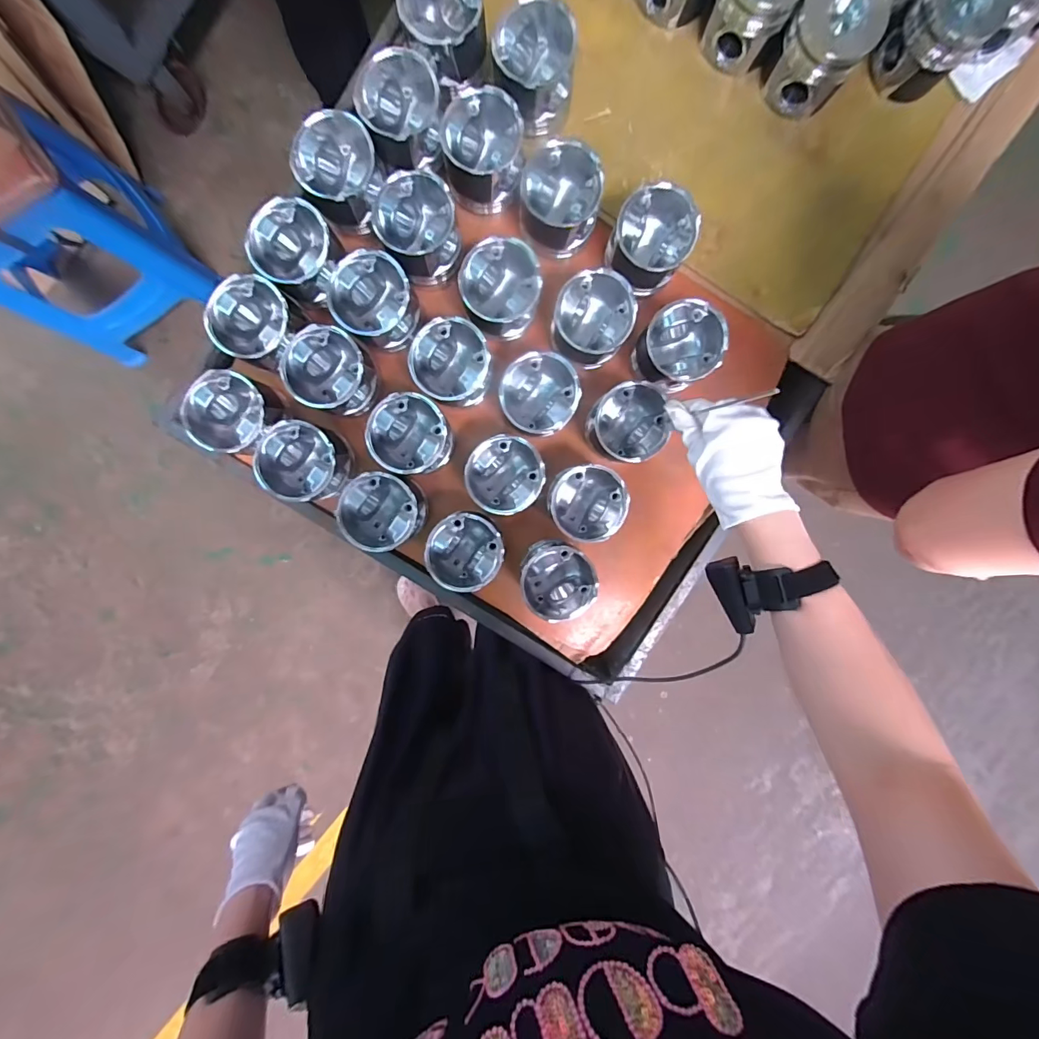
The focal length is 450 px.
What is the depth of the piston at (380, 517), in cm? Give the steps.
Edges: (334, 512), (426, 512)
True size: about 11.5 cm
Apparent size = 426 - 334 = 92 px
Distance from the camera = focal length * true size / apparent size = 450 * 11.5 / 92 = 56.2 cm
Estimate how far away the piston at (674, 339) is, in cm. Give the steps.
Edges: (635, 345), (729, 345)
True size: about 11.7 cm
Apparent size = 729 - 635 = 94 px
Distance from the camera = focal length * true size / apparent size = 450 * 11.7 / 94 = 56.0 cm
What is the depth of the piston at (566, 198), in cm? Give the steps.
Edges: (559, 139), (559, 258)
True size: about 14.4 cm
Apparent size = 258 - 139 = 119 px
Distance from the camera = focal length * true size / apparent size = 450 * 14.4 / 119 = 54.5 cm
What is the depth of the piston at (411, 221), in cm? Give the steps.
Edges: (416, 170), (416, 284)
True size: about 13.7 cm
Apparent size = 284 - 170 = 114 px
Distance from the camera = focal length * true size / apparent size = 450 * 13.7 / 114 = 54.1 cm
